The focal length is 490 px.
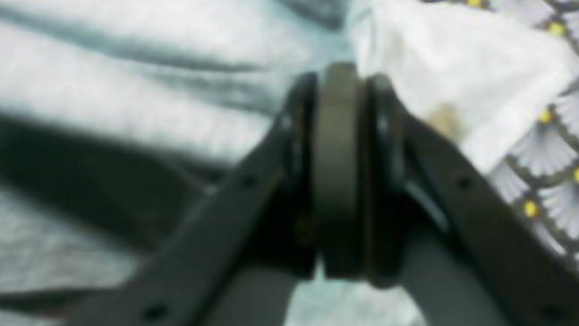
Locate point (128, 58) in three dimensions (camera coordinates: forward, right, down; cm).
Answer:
(17.3, -5.3, -3.5)

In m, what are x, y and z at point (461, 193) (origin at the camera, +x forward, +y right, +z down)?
(0.078, 0.028, 0.005)

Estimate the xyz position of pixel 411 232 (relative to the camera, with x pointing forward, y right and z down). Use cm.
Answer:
(9.0, 2.3, 1.3)

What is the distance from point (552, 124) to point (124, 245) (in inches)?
6.59

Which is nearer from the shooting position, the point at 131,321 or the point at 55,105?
the point at 131,321

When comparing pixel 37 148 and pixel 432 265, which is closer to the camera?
pixel 432 265

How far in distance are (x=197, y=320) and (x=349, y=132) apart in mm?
45

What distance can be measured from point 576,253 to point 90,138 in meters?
0.181

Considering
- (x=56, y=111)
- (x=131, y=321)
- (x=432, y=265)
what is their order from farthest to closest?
(x=56, y=111) > (x=432, y=265) > (x=131, y=321)

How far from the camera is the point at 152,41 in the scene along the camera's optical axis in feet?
0.559

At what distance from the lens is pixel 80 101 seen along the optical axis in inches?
6.54

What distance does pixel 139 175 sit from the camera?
0.548 feet

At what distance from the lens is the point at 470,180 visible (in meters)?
0.081

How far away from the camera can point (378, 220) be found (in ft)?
0.321

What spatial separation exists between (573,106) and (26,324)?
0.213 metres

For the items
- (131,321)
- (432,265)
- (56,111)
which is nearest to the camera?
(131,321)

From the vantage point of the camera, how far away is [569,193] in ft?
0.606

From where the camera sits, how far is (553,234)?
0.598ft

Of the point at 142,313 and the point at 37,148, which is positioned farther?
the point at 37,148

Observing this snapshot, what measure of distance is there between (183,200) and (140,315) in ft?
0.350

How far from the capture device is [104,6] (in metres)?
0.174

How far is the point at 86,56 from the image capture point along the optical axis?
0.172 m

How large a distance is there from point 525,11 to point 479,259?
0.172 m
